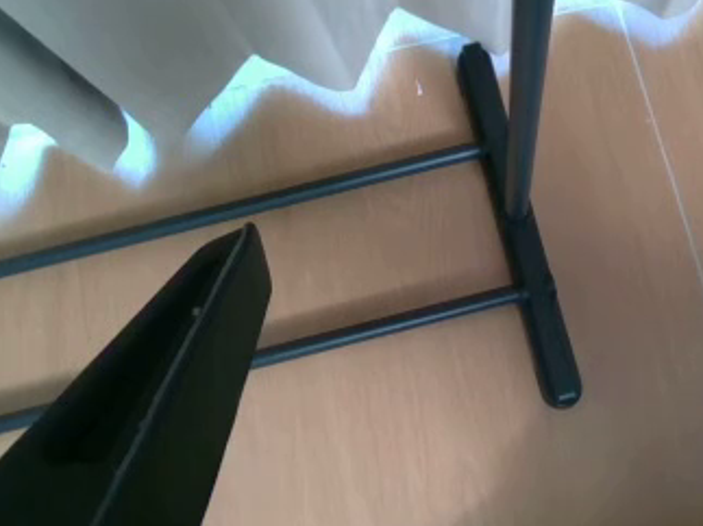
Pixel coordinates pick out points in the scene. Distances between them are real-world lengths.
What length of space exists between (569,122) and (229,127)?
390 millimetres

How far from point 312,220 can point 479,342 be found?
0.23 m

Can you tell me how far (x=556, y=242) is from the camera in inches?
29.68

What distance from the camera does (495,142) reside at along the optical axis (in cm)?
76.4

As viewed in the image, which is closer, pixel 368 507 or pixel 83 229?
pixel 368 507

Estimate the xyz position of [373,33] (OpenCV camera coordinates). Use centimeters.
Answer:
(2.7, -25.4, 79.9)

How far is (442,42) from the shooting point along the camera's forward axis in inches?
32.74

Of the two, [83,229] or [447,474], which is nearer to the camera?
[447,474]

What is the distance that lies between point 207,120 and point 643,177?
502 millimetres

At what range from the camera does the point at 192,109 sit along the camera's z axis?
82.8 cm

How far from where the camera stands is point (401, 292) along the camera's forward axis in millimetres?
773

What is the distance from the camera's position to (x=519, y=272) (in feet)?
2.40

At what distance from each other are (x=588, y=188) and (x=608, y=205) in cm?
2.9

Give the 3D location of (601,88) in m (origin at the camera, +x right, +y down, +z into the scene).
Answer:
(0.287, -0.203, 0.789)

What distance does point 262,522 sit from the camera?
0.74 meters

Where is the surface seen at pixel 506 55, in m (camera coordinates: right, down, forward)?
(0.178, -0.240, 0.808)

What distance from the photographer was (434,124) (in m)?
0.82

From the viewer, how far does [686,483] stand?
2.189 ft

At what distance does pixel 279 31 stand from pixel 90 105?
20.0 centimetres

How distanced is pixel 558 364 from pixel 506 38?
0.36m
